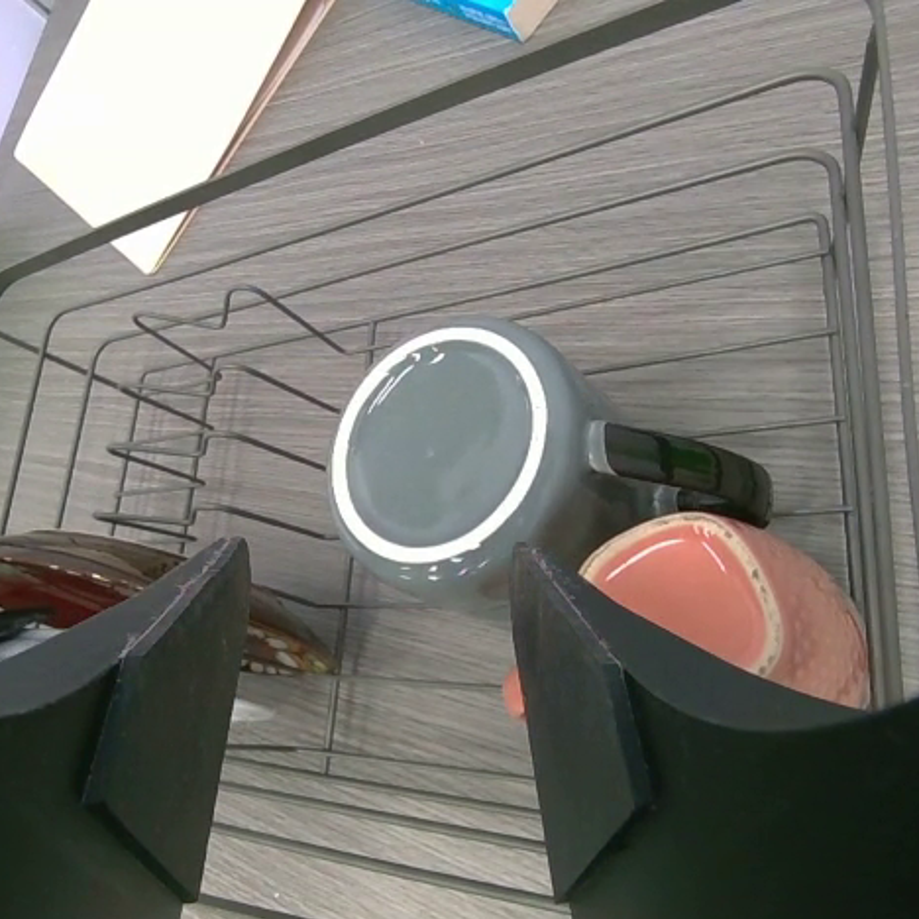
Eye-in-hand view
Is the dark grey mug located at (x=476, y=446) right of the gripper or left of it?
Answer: Right.
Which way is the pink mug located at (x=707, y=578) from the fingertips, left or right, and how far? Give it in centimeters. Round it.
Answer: Right: 7 centimeters.
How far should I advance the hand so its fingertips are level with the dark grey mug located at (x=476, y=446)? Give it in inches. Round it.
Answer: 2 inches.
